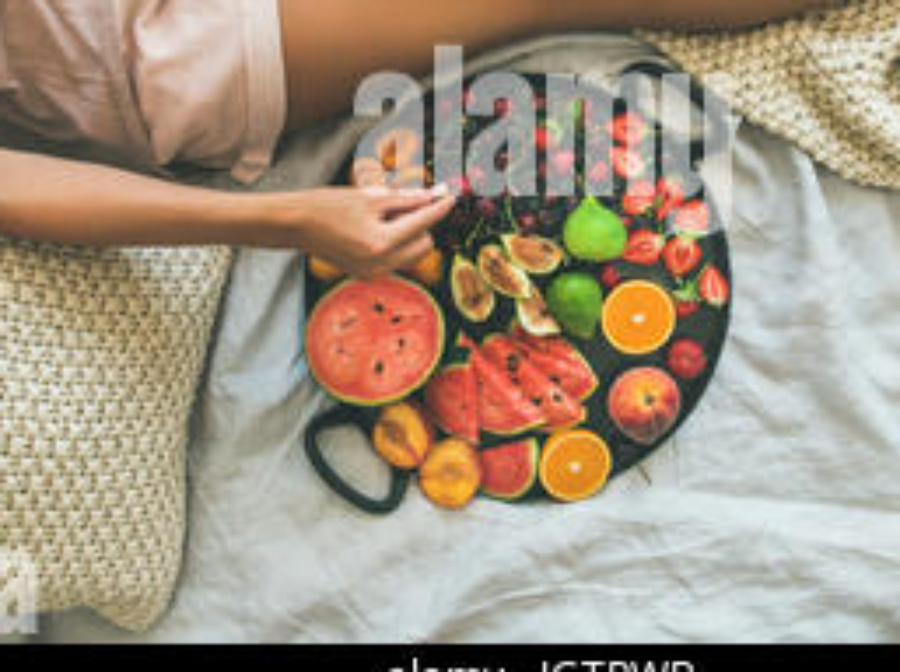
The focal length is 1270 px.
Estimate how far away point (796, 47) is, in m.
1.10
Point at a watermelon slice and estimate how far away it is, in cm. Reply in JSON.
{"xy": [376, 341], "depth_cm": 105.6}
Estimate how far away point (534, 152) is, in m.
1.08
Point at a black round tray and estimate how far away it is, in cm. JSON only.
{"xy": [502, 313], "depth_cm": 107.5}
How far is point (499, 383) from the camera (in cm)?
106.4
